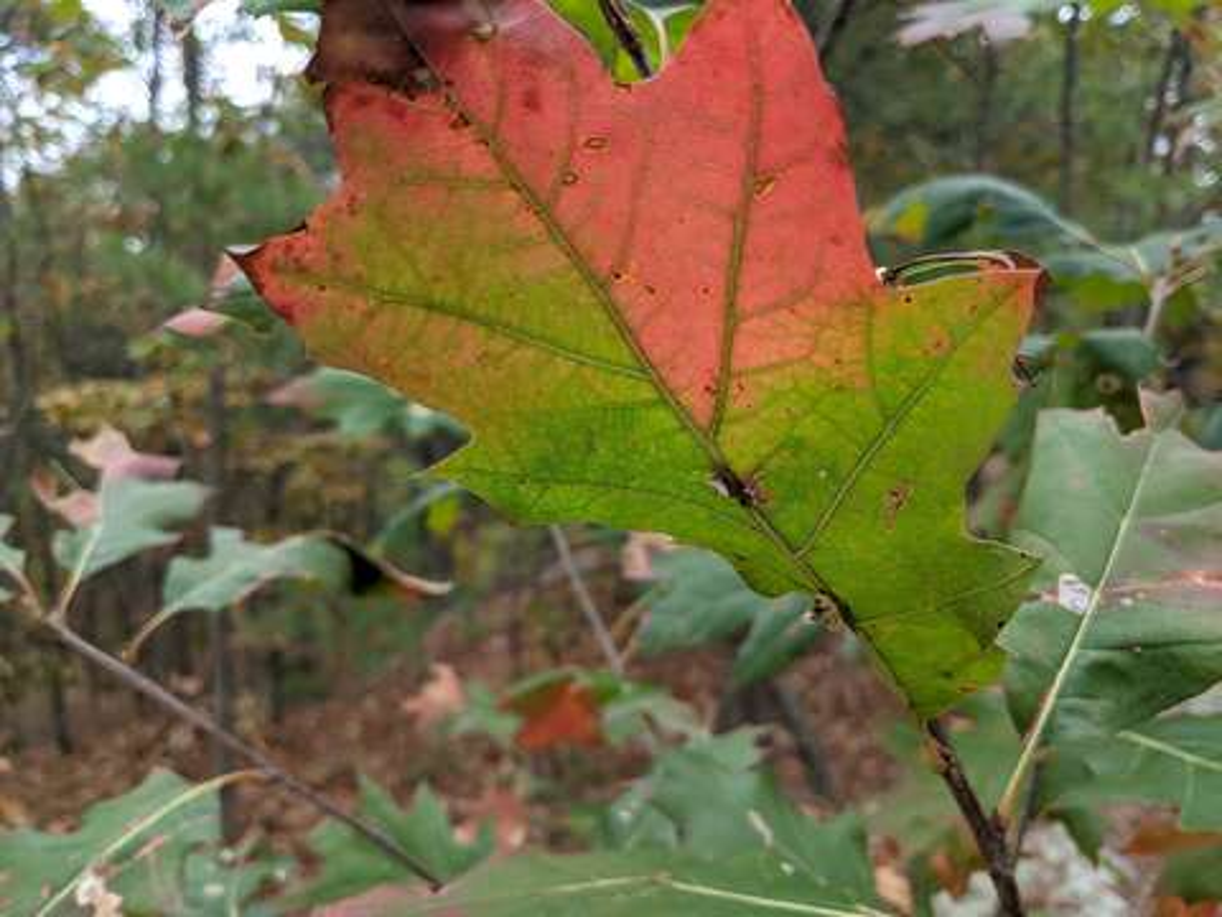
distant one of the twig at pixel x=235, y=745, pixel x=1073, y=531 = The twig at pixel x=235, y=745
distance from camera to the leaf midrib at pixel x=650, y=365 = 0.312 m
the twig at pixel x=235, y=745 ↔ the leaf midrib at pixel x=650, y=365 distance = 0.236 m
